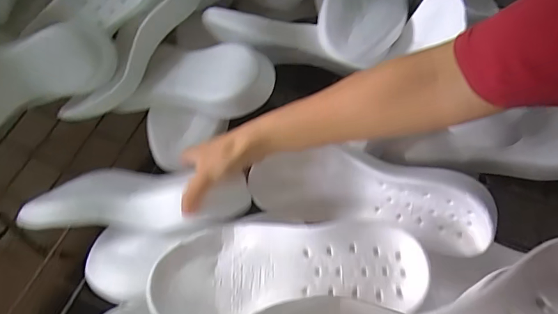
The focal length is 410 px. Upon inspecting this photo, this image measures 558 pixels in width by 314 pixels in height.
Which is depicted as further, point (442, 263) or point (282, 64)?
point (282, 64)

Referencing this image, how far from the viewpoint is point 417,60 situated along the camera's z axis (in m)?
0.350

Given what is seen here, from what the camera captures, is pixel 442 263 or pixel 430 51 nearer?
pixel 430 51

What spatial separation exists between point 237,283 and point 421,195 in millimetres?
227

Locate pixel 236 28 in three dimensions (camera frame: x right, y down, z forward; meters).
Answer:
(-0.058, -0.180, 0.565)

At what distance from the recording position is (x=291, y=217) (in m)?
0.543

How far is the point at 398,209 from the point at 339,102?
0.172 m

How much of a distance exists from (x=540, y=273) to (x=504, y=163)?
263 mm

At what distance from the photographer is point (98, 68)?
607 mm

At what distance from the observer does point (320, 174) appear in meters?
0.541

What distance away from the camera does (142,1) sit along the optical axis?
1.888ft

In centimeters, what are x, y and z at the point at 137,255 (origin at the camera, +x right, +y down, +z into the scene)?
(-16.9, 11.6, 51.8)

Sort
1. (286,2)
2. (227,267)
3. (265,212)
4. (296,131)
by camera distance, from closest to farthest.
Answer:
1. (296,131)
2. (227,267)
3. (265,212)
4. (286,2)

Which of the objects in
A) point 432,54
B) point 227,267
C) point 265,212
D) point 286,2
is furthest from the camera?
point 286,2

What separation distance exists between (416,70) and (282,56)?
0.972 feet

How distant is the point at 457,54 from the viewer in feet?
1.011

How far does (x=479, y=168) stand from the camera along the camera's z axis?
516 millimetres

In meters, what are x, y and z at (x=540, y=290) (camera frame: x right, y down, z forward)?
(0.175, 0.089, 0.273)

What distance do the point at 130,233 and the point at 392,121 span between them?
0.344m

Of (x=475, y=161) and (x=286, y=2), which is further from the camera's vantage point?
(x=286, y=2)

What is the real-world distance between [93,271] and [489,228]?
462 millimetres

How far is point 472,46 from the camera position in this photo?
29.6 centimetres

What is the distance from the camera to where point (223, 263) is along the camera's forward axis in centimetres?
47.8
